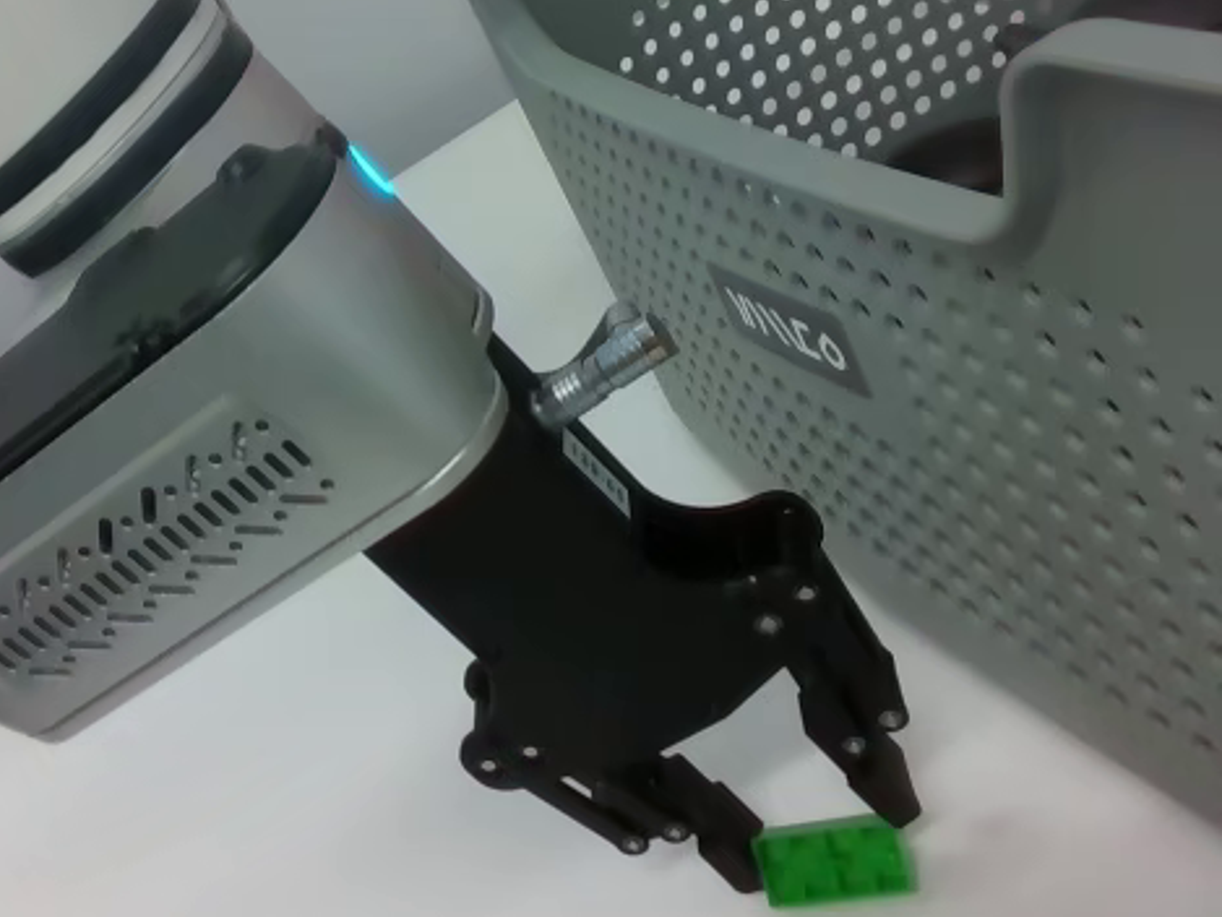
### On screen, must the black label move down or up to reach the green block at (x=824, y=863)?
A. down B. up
A.

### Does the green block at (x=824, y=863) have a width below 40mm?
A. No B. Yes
B.

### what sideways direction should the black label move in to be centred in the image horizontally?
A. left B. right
A.

